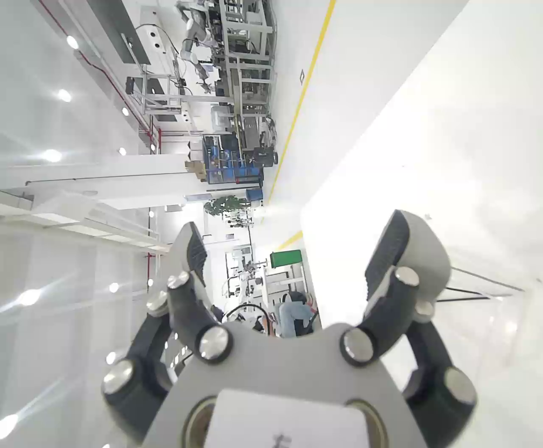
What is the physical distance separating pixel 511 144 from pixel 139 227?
7.429m

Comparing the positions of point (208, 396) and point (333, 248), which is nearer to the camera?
point (208, 396)

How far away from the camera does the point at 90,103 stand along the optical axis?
4.625 meters

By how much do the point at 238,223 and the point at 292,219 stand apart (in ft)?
12.510

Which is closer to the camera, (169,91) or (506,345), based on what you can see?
(506,345)

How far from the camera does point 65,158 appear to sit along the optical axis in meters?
4.122

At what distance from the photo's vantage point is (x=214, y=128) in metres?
4.207

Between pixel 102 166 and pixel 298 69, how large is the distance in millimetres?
5080

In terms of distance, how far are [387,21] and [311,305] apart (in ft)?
9.661

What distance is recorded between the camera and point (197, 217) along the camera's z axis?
673.1 centimetres

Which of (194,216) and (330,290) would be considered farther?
(194,216)

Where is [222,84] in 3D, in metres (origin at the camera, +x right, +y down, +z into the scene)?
(-1.297, -2.481, 3.741)

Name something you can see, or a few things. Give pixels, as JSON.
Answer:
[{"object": "loose ties", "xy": [487, 278]}]

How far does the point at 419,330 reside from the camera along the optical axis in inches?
2.95

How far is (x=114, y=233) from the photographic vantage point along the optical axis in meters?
4.780

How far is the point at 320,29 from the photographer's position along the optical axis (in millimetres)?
1738

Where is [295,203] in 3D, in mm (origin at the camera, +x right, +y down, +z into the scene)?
(129, -106, 3058)

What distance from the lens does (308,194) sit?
250.4cm
